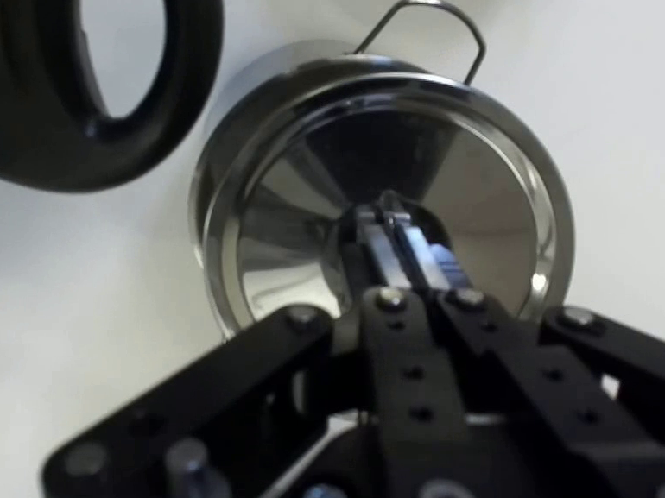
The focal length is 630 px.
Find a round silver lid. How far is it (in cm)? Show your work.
Location: (405, 135)
Endpoints: (208, 206), (564, 189)
Size in pixels = √((564 - 208)² + (206 - 189)²) = 356 px
Physical size ≈ 10.6 cm
Distance = focal length · physical size / size in pixels = 630 · 10.6 / 356 = 18.8 cm
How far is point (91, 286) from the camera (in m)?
0.277
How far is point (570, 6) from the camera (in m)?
0.242
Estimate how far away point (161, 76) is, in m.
0.135
